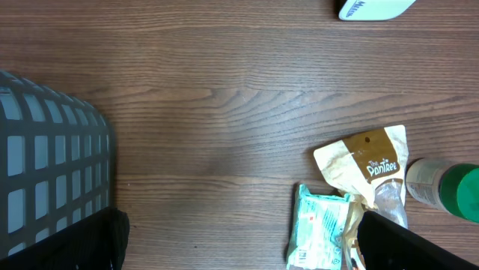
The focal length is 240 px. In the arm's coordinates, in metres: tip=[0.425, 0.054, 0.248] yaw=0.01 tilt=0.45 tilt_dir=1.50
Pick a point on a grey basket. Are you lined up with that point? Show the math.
Grey basket: pixel (57, 135)
Going straight down, the gripper lands at: (232, 158)
Offset right in the image ≈ -0.146 m
Offset up in the image ≈ 0.031 m
Image right, in the arm's axes = (cos(yaw), sin(yaw)) = (cos(0.01), sin(0.01)) = (1.000, 0.010)
Image up, in the arm's axes = (-sin(yaw), cos(yaw)) = (-0.010, 1.000)
Move = offset right × image right + offset up × image up = -0.146 × (1.000, 0.010) + 0.031 × (-0.010, 1.000) = (-0.146, 0.030) m
Goal = tip + move = (0.425, 0.054) + (-0.146, 0.030) = (0.279, 0.084) m
Distance to move = √((-0.146)² + 0.030²) = 0.149 m
Lined up (within 0.02 m)? 0.149 ≥ 0.02, so no
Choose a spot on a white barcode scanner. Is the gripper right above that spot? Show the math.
White barcode scanner: pixel (355, 14)
Going straight down, the gripper lands at: (232, 158)
Offset right in the image ≈ 0.164 m
Offset up in the image ≈ 0.199 m
Image right, in the arm's axes = (cos(yaw), sin(yaw)) = (cos(0.01), sin(0.01)) = (1.000, 0.010)
Image up, in the arm's axes = (-sin(yaw), cos(yaw)) = (-0.010, 1.000)
Move = offset right × image right + offset up × image up = 0.164 × (1.000, 0.010) + 0.199 × (-0.010, 1.000) = (0.162, 0.201) m
Goal = tip + move = (0.425, 0.054) + (0.162, 0.201) = (0.587, 0.255) m
Distance to move = √(0.162² + 0.201²) = 0.258 m
Lined up (within 0.02 m)? 0.258 ≥ 0.02, so no
